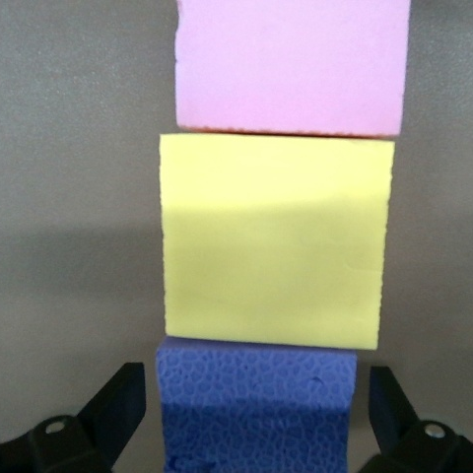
Prompt: What's the sideways correction so the jaws line up with the yellow cube at pixel (277,241)? No need to be exact.
Response: right: 1 cm

Prompt: Before grasping, in my camera's picture, do I need to go up or down to point straight at the yellow cube at pixel (277,241)?
Response: up

Prompt: What is the distance that the fingertips are from the purple cube at pixel (255,404)? No need to be exact.
Response: 4 cm

Prompt: The yellow cube at pixel (277,241) — depth? No need to be exact.
Response: 11 cm

